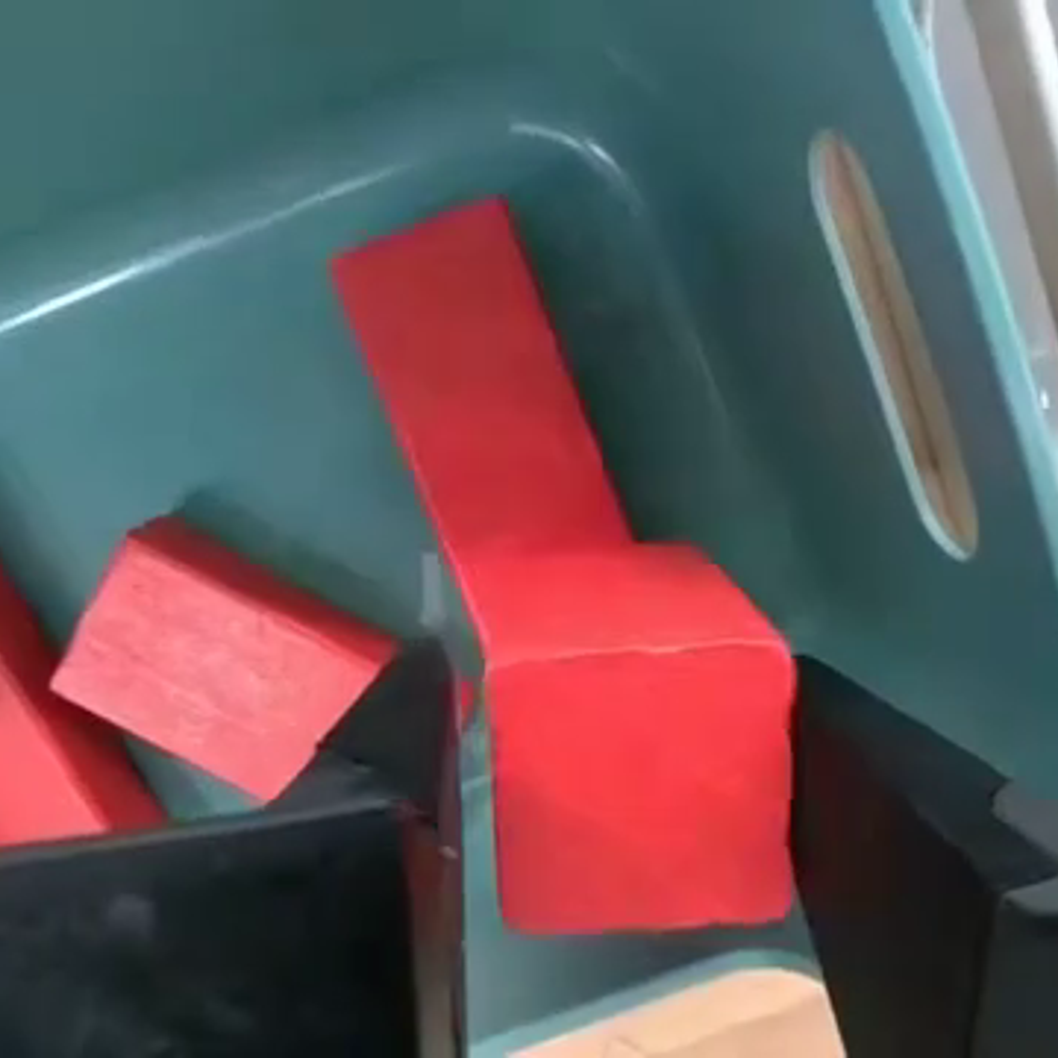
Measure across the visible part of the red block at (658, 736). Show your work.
Actual size ≈ 2.8 cm
Endpoints: (491, 746), (790, 729)
Apparent size = √((790 - 491)² + (746 - 729)²) = 299 px
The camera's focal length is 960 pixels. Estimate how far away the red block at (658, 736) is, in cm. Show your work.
Depth = focal length × actual size / apparent size = 960 × 2.8 / 299 = 9.0 cm
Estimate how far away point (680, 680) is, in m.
0.088
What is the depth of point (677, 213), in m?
0.149
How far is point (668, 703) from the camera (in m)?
0.088
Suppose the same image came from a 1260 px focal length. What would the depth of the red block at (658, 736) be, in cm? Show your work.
Depth = focal length × actual size / apparent size = 1260 × 2.8 / 299 = 11.8 cm
